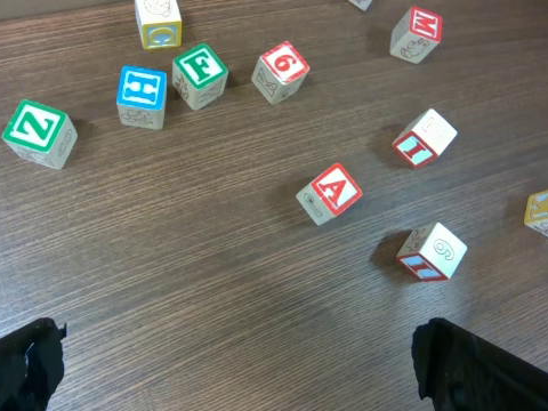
Input: What depth would a depth sensor at the camera report for the surface at (x=501, y=319)?
Output: 30.4 cm
Input: How far does the camera sit from the surface at (x=96, y=93)?
Output: 26.1 cm
Input: Give the depth of the surface at (x=158, y=183) relative to the camera.
Output: 25.7 cm
Input: Guess how far the surface at (x=16, y=59) is from the lens.
Output: 25.2 cm
